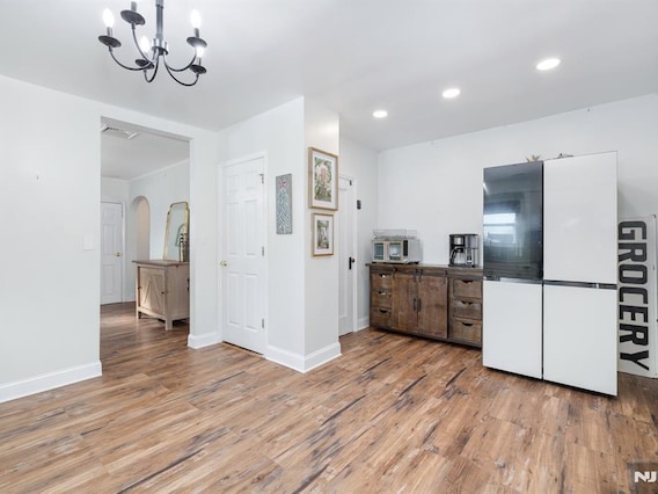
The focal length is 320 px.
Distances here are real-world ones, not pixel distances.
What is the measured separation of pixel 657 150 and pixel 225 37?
4003 mm

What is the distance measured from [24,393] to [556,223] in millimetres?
4723

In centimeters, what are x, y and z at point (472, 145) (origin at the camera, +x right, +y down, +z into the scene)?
(186, -132, 419)

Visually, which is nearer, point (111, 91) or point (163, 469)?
point (163, 469)

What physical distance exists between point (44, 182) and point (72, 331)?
4.44ft

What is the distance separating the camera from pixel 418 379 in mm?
2964

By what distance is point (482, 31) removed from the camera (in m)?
2.12

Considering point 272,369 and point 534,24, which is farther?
point 272,369

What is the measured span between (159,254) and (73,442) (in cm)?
478

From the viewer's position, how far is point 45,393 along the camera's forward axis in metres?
2.79

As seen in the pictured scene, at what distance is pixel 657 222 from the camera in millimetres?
2944

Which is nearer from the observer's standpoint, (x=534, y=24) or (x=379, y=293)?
(x=534, y=24)

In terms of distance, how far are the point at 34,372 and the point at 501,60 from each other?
461cm

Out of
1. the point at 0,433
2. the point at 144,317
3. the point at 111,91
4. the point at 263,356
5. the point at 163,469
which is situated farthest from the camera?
the point at 144,317

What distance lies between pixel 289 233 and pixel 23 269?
2.26m

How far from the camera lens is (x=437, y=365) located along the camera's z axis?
3286mm

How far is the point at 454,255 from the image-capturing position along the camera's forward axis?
4.23m

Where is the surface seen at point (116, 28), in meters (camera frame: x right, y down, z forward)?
(-1.37, -1.41, 2.11)

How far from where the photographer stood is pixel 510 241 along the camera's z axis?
300 centimetres

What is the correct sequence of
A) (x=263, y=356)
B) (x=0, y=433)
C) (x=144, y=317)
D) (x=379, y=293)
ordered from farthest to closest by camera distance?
(x=144, y=317) → (x=379, y=293) → (x=263, y=356) → (x=0, y=433)

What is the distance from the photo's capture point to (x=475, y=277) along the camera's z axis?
3667 mm

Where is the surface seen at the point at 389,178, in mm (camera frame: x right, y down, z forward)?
(938, -1059, 4975)

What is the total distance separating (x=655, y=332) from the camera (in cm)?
288
